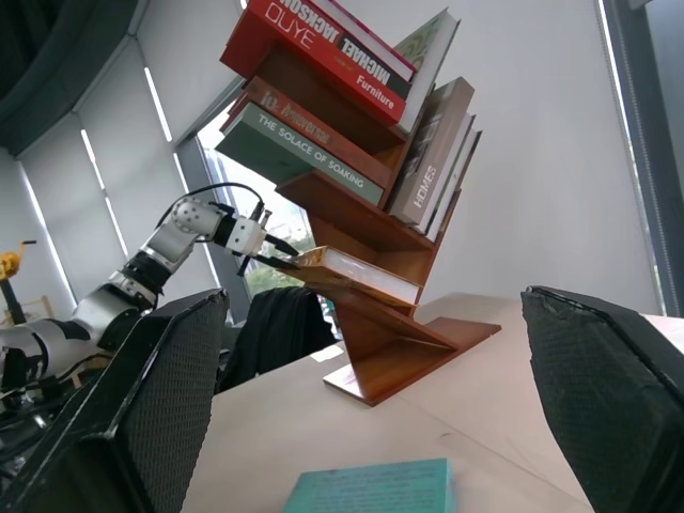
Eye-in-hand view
Between the spot at column 104, row 288 and the spot at column 468, row 322, how much farther out is the latter, in millimeters? Reply in plain English.
The depth offset of the spot at column 468, row 322 relative to the spot at column 104, row 288 is 204 mm.
Distance of the spot at column 635, row 375 from the lens, in millimeters? Reply in plain English.
Along the camera's viewing axis, the spot at column 635, row 375 is 64 mm out.
Distance from the spot at column 395, row 260 to the spot at column 428, row 83, in millimeters? Reply in plain English.
The direct distance between the spot at column 428, row 83 and the spot at column 395, row 260 works out to 281 mm.
